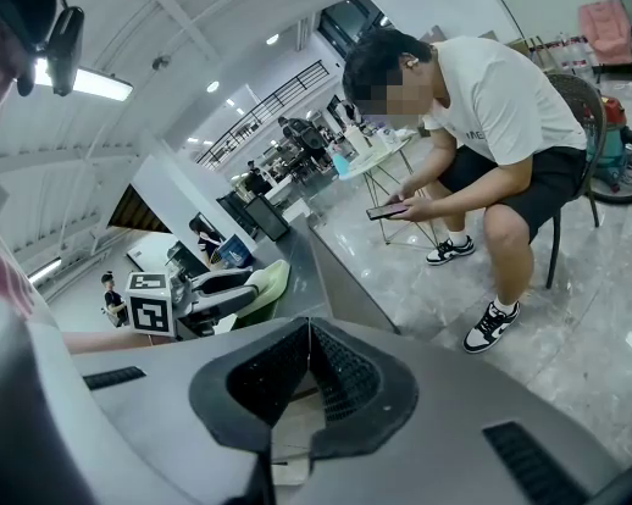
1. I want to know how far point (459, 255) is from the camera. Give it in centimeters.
Somewhere near 90.6cm.
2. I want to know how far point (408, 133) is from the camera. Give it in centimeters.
Somewhere near 74.0cm.
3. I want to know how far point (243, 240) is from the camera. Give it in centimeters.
Somewhere near 284.4cm.
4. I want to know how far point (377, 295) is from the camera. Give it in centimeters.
Somewhere near 115.7cm.
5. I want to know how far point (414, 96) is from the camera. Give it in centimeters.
Somewhere near 33.8cm.
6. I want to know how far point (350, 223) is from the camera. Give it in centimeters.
Somewhere near 203.2cm.
